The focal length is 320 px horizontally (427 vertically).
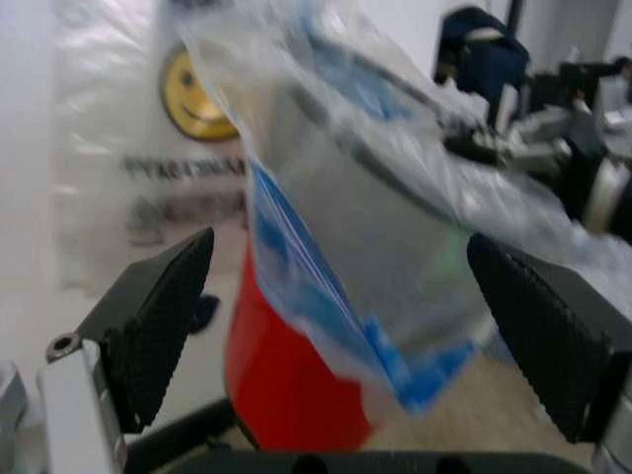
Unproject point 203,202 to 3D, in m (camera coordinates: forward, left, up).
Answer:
(0.414, 0.145, 0.037)

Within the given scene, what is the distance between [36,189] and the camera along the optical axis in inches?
12.23

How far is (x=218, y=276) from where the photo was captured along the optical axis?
466mm

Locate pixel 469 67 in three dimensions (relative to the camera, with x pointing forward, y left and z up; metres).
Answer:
(1.039, -0.500, 0.423)

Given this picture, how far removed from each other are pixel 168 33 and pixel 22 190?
0.185m

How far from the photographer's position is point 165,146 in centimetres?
36.5

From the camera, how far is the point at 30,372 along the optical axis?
0.345 m

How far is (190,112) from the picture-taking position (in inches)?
14.88

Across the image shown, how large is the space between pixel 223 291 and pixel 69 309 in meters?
0.186

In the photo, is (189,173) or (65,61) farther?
(189,173)

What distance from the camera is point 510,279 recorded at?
0.100m

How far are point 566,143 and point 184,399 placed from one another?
0.512m

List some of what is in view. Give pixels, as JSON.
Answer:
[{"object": "bag", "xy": [385, 207]}]

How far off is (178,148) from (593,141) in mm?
397

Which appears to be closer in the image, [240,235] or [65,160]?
[65,160]

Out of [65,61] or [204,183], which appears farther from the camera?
[204,183]

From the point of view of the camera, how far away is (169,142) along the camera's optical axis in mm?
367

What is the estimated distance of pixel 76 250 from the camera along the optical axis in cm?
34.2
